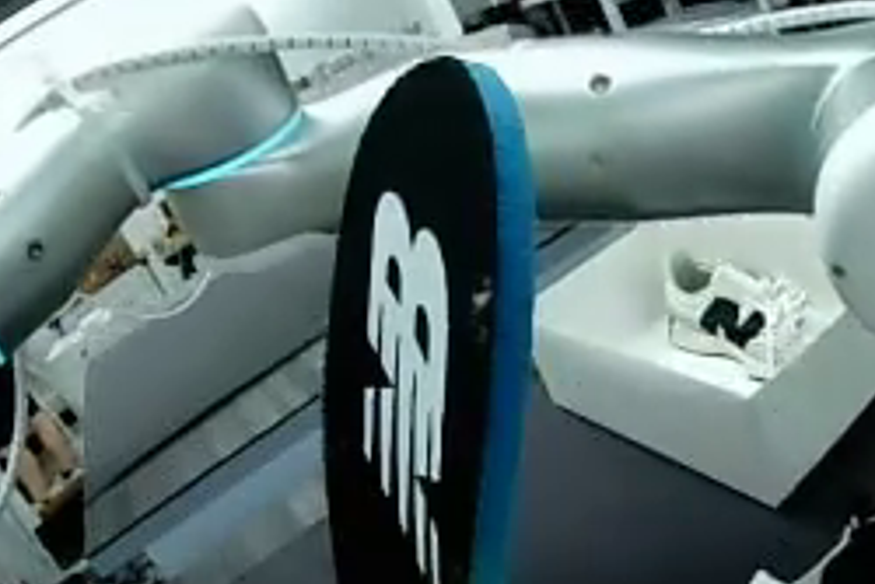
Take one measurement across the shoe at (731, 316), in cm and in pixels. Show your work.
Actual size ~ 10.7 cm
Endpoints: (721, 354), (744, 269)
Size in pixels = sqrt((744 - 721)**2 + (354 - 269)**2) = 88 px
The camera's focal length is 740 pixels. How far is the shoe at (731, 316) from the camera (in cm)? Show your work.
Distance = focal length * actual size / size in pixels = 740 * 10.7 / 88 = 90.0 cm
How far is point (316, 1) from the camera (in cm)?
440.8
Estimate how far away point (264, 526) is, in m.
1.018
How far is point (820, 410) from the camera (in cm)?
64.6
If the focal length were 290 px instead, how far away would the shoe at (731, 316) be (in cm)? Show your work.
Distance = focal length * actual size / size in pixels = 290 * 10.7 / 88 = 35.3 cm
